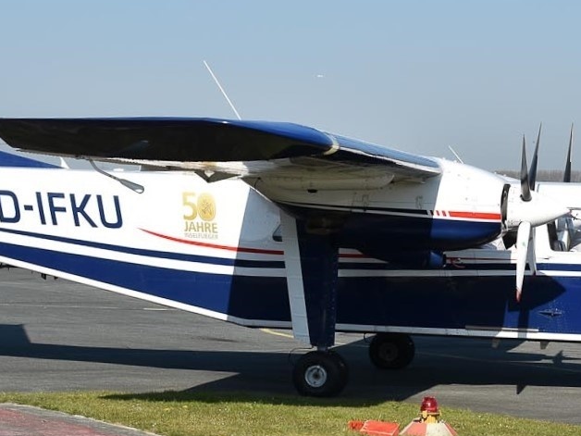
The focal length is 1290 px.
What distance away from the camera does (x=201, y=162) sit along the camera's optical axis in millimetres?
14494

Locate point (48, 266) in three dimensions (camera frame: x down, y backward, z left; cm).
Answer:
(69, -1848, 347)

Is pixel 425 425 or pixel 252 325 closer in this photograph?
pixel 425 425

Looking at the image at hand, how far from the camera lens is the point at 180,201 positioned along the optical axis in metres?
18.1

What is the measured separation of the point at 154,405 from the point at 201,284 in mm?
3583

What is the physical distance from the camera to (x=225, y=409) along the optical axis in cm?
1458

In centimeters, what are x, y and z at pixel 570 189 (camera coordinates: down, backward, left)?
(-39, -1779, -381)

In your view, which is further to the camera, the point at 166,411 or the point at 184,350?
the point at 184,350

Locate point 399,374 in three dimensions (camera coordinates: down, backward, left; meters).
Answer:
(2.33, -19.23, -1.62)

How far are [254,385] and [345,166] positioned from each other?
3730 mm

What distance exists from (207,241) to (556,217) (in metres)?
4.77

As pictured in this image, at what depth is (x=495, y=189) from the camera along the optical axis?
16.2m

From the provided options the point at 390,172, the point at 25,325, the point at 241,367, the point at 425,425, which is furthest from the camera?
the point at 25,325

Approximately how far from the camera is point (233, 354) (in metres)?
21.2

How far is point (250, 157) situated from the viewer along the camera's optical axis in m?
14.1

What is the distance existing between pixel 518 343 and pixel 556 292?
12.3 feet

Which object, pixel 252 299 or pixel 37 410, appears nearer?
pixel 37 410

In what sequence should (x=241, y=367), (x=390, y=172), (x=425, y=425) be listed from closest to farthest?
1. (x=425, y=425)
2. (x=390, y=172)
3. (x=241, y=367)

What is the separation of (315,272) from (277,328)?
45.0 inches

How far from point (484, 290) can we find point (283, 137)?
4990 mm

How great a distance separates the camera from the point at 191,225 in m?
18.0

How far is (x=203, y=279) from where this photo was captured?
17.9 metres

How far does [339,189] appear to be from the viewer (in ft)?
53.9
